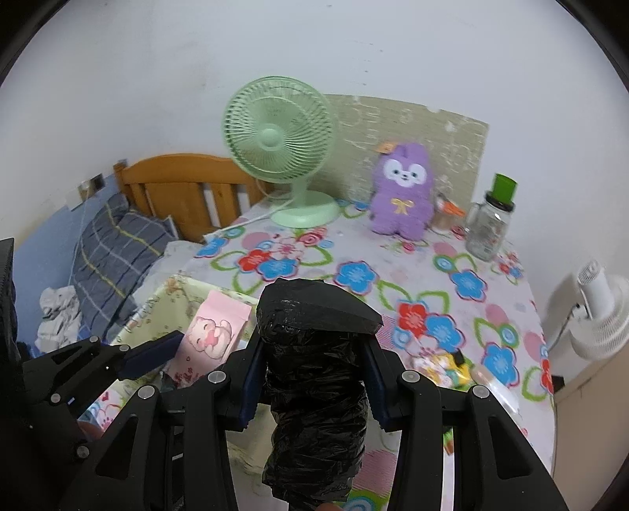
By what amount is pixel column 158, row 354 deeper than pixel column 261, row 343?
Roughly 2.7 cm farther from the camera.

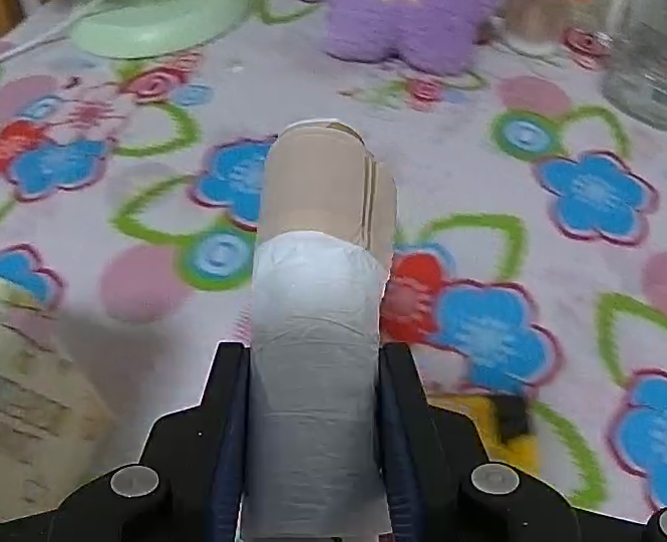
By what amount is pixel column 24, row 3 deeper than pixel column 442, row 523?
Roughly 59.6 cm farther from the camera.

